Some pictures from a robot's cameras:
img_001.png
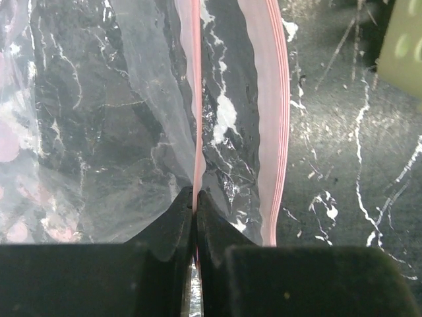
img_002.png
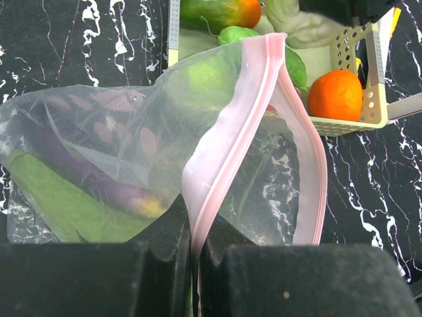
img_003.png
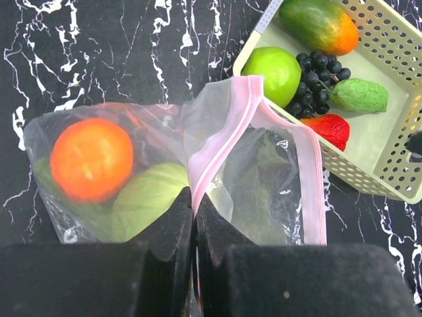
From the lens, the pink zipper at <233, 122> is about 12.9 cm away.
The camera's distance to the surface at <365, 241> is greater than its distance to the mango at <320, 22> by 6.4 cm.
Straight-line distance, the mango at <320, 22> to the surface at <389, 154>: 22.3 cm.
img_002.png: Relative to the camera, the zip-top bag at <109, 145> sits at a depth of 31.4 cm.
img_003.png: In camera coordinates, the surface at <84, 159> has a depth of 25.8 cm.
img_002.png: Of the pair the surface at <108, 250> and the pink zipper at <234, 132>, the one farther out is the pink zipper at <234, 132>.
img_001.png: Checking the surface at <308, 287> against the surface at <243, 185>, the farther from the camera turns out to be the surface at <243, 185>.
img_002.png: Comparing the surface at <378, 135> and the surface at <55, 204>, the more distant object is the surface at <378, 135>.
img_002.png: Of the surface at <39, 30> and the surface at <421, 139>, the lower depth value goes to the surface at <39, 30>.
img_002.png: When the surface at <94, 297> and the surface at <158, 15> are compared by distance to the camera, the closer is the surface at <94, 297>.
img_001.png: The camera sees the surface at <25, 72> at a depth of 15.5 cm.
